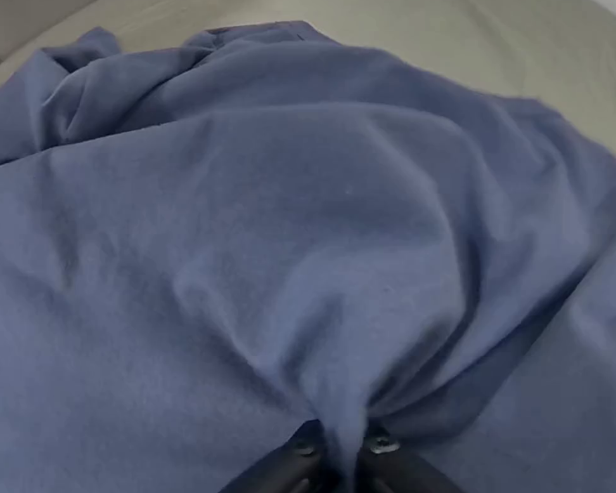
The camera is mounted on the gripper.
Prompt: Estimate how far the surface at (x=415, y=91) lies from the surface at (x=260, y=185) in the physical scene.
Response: Approx. 11.1 centimetres

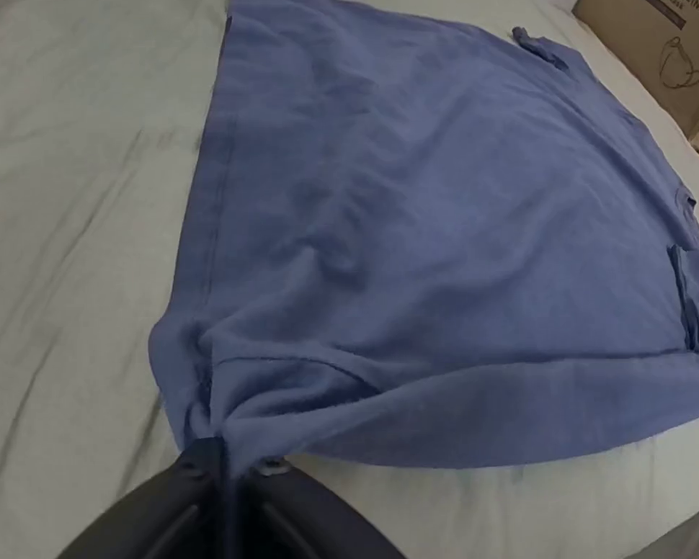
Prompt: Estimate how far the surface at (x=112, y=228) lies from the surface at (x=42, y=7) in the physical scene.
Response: Approx. 34.3 centimetres

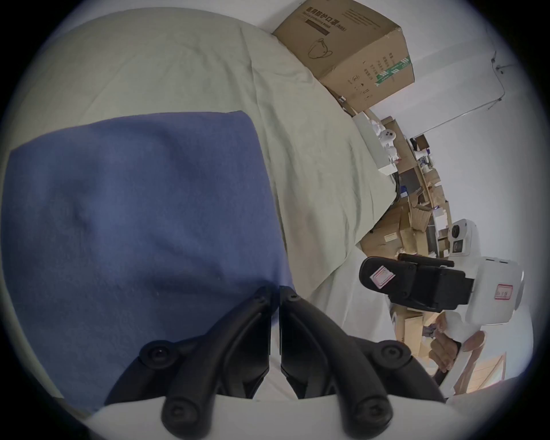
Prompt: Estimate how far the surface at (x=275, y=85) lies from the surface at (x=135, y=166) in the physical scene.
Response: Approx. 30.5 centimetres

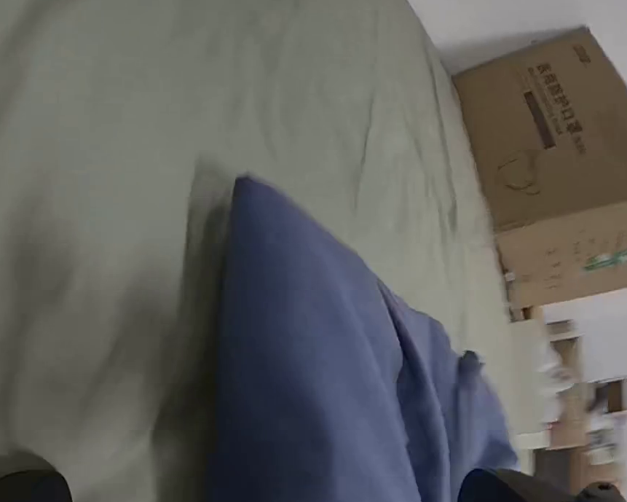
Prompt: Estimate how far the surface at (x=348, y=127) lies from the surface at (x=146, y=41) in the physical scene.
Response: Approx. 17.6 centimetres

